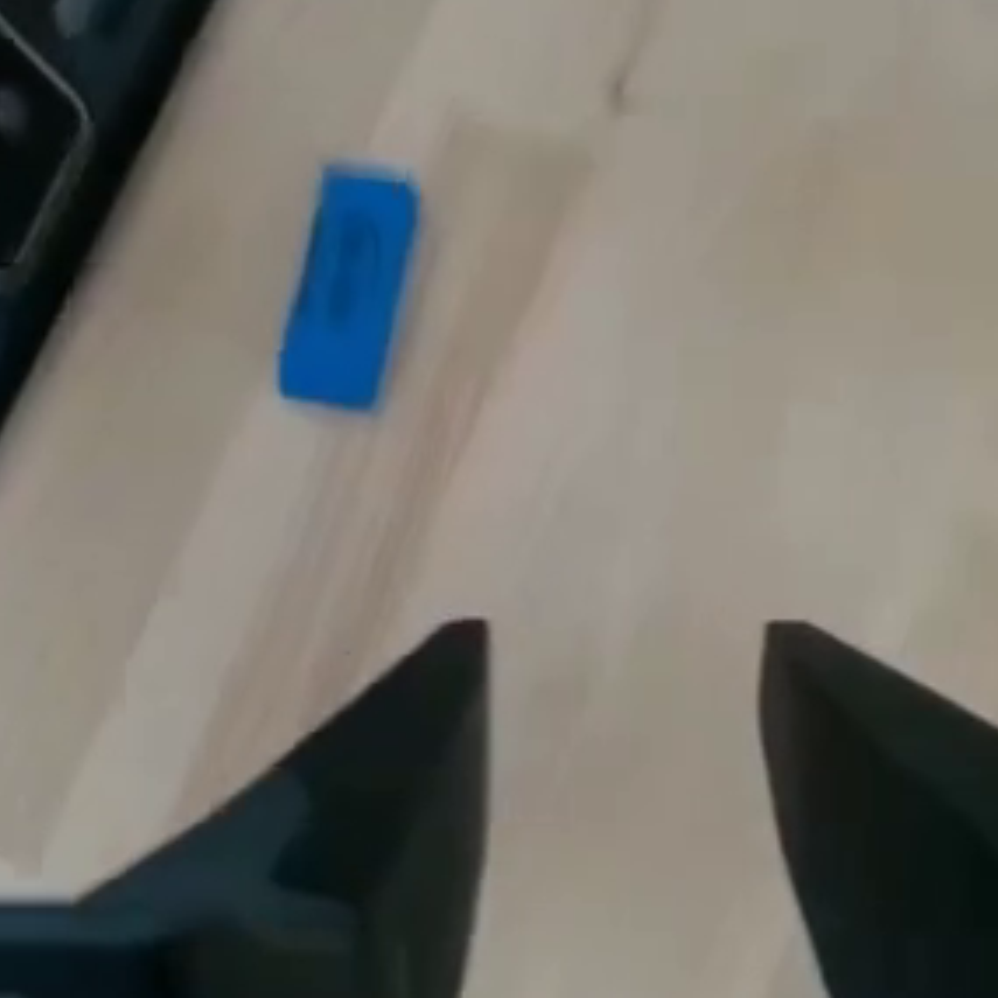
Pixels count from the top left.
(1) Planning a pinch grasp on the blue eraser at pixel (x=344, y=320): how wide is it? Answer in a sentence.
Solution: The physical width of the blue eraser at pixel (x=344, y=320) comes out to 22 mm.
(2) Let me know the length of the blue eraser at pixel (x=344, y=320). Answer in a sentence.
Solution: Lengthwise, the blue eraser at pixel (x=344, y=320) comes in at around 50 mm.
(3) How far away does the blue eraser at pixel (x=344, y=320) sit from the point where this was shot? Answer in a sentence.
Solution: The camera is separated from the blue eraser at pixel (x=344, y=320) by 236 mm.
